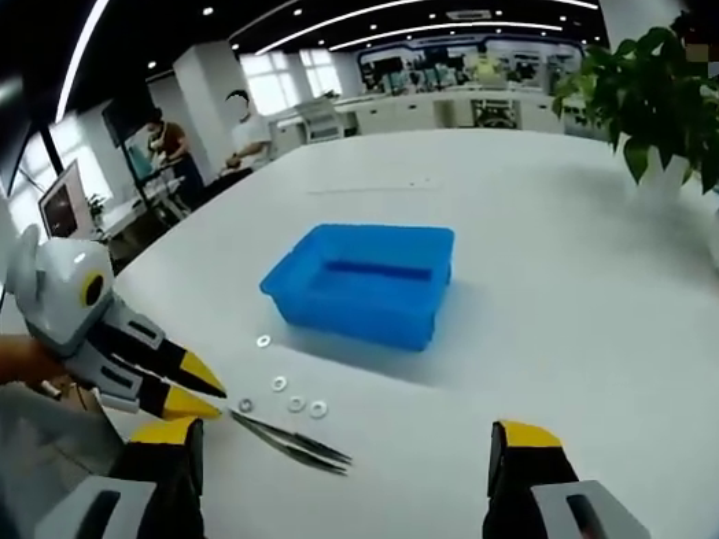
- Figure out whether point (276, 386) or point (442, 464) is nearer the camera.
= point (442, 464)
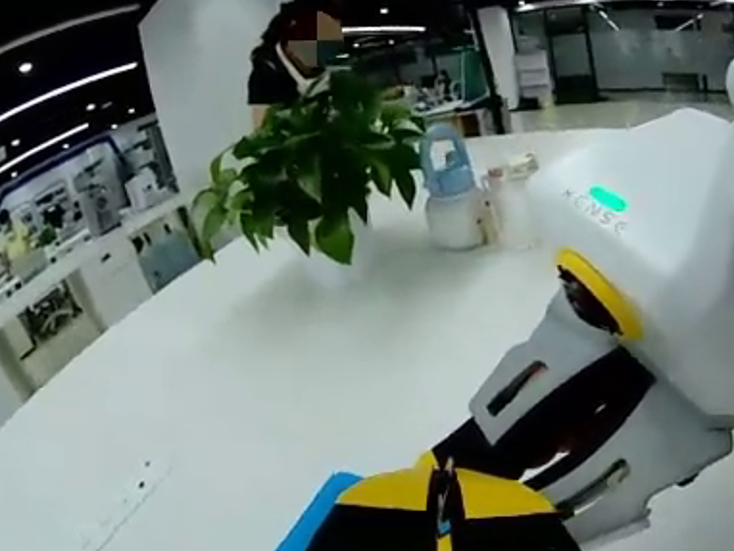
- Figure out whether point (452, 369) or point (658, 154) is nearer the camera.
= point (658, 154)
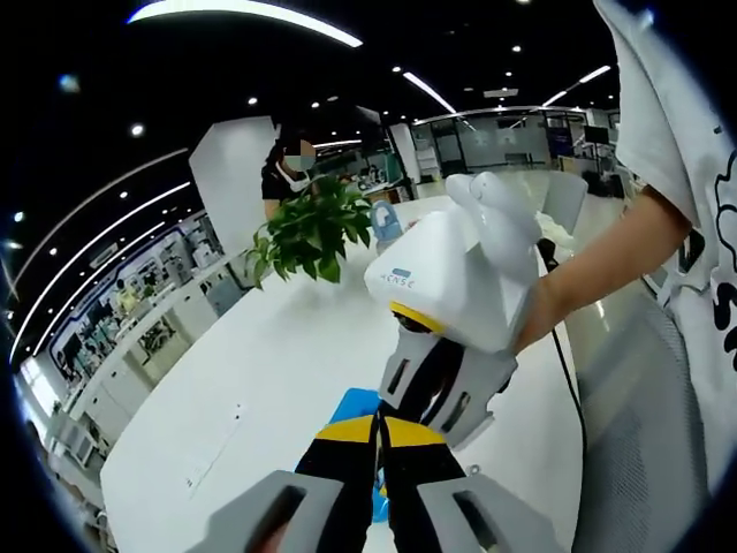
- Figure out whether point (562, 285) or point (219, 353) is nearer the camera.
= point (562, 285)
